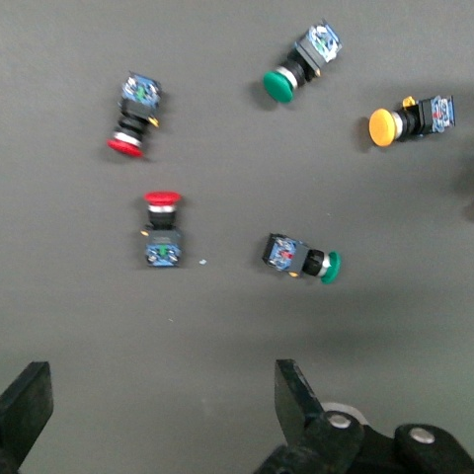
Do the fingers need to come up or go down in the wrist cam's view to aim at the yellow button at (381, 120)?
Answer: up
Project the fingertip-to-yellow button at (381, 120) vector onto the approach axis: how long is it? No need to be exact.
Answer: 0.25 m
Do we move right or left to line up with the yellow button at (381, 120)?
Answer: right
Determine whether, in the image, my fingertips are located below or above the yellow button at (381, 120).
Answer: below
